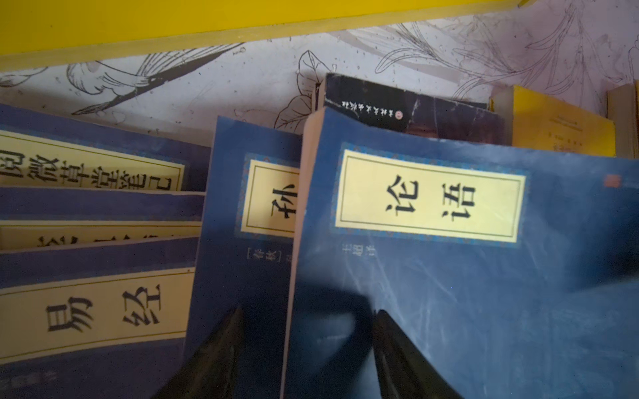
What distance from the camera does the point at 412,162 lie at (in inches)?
3.87

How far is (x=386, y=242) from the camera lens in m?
0.10

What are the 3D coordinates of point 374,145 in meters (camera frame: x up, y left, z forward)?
(0.019, -0.028, 0.094)

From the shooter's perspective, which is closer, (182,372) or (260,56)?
(182,372)

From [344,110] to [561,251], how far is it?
13.0cm

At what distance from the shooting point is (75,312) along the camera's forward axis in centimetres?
9.8

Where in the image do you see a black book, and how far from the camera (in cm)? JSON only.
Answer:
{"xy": [415, 110], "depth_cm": 15.2}

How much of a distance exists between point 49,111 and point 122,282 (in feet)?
0.37

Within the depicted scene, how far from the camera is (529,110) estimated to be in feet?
0.62

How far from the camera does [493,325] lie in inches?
4.17

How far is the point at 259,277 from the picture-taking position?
0.288 ft

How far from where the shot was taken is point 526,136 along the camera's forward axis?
18.9cm

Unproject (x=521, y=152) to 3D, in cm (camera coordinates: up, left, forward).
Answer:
(1.8, -9.6, 10.0)

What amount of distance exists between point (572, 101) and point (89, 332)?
416 millimetres

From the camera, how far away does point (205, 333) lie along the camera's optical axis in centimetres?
8.4

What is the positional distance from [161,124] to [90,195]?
5.9cm

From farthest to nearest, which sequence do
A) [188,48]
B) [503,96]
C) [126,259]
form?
1. [503,96]
2. [188,48]
3. [126,259]

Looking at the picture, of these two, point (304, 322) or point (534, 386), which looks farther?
point (534, 386)
